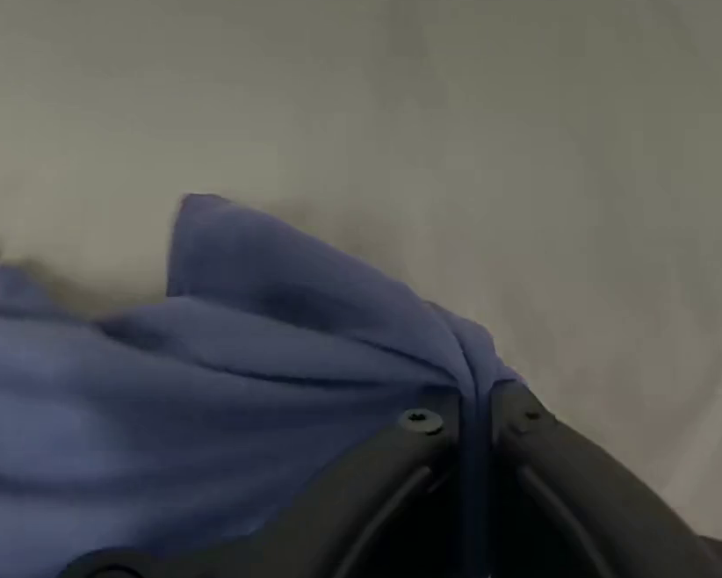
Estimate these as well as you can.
What distance is the spot at pixel [555, 243] from the camera at (cm)? No need to be exact.
28 centimetres
Tell me the distance between the camera and the spot at pixel [107, 207]. In cm, please. No need to be exact.
27 centimetres
the depth at the spot at pixel [689, 257] (cm)? No need to be exact.
29 centimetres
What depth would a depth sensor at the camera report for the spot at pixel [169, 170] (cm)? No need to be exact.
29 centimetres
Estimate the distance from the camera to the spot at pixel [709, 326]. In cm, please. No need to be exact.
26 centimetres
How far off is the spot at pixel [612, 135] from whoever took this picture (cm)? No need to be exact.
33 centimetres
So how far is the spot at pixel [612, 135] from the spot at pixel [107, 207] (cm)? No need to be exact.
35 centimetres
How distant is the spot at pixel [39, 93] from the spot at pixel [555, 243] (cm)? No need to be exact.
37 centimetres
